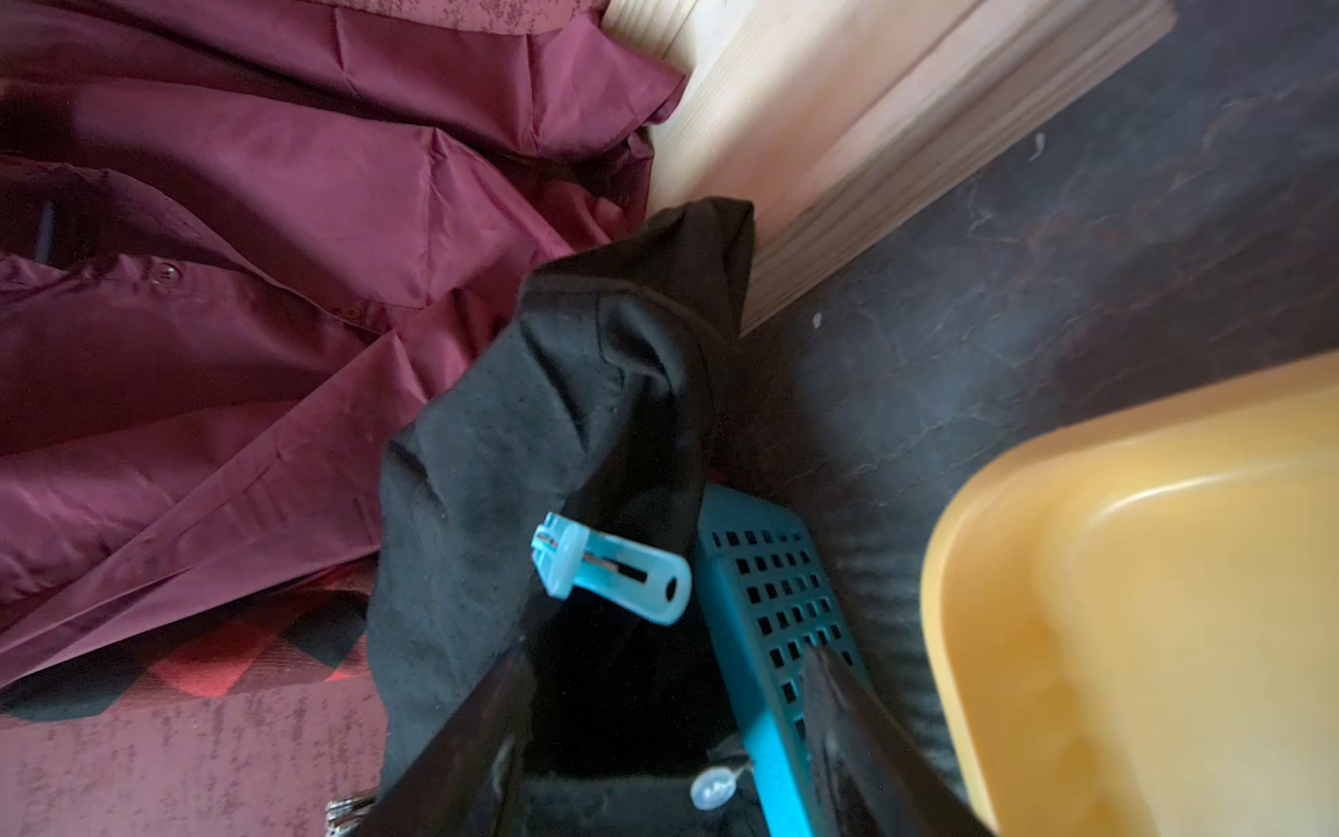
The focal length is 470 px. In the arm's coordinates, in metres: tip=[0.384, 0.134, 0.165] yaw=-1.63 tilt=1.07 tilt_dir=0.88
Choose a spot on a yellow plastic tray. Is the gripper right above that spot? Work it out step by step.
Yellow plastic tray: pixel (1132, 579)
Spot straight below the gripper: (993, 573)
Error right in the picture ~ 0.040 m
Error up in the picture ~ 0.007 m
Picture right, in the arm's axes = (cos(yaw), sin(yaw)) = (cos(-1.63), sin(-1.63)) = (-0.059, -0.998)
Picture up, in the arm's axes = (-sin(yaw), cos(yaw)) = (0.998, -0.059)
Move = error right * picture right + error up * picture up = 0.040 * (-0.059, -0.998) + 0.007 * (0.998, -0.059) = (0.005, -0.040) m
New position = tip + move = (0.384, 0.134) + (0.005, -0.040) = (0.389, 0.094) m
Distance to move = sqrt(0.005**2 + (-0.040)**2) = 0.040 m
Lined up (within 0.02 m)? 0.040 >= 0.02, so no
